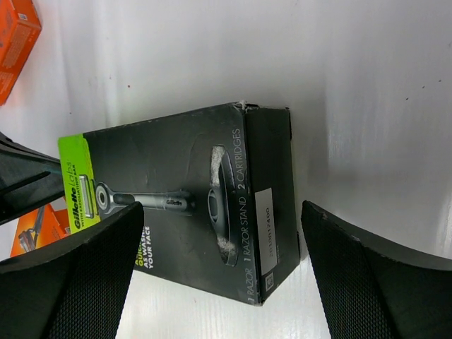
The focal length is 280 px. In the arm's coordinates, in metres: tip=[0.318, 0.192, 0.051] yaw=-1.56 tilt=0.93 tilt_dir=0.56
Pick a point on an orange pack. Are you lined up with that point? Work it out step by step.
Orange pack: at (19, 21)
Going straight down, the gripper lands at: (221, 208)
Gap right in the image ~ -0.285 m
Gap up in the image ~ 0.169 m
Image right, in the arm's axes = (cos(yaw), sin(yaw)) = (cos(-1.56), sin(-1.56)) = (0.011, -1.000)
Image up, in the arm's axes = (-sin(yaw), cos(yaw)) = (1.000, 0.011)
Move = gap right * image right + gap up * image up = -0.285 * (0.011, -1.000) + 0.169 * (1.000, 0.011) = (0.166, 0.287) m
Target = tip + move = (0.318, 0.192) + (0.166, 0.287) = (0.484, 0.479) m
Length of the move = sqrt(0.166**2 + 0.287**2) = 0.332 m
Lined up (within 0.02 m)? 0.332 >= 0.02, so no
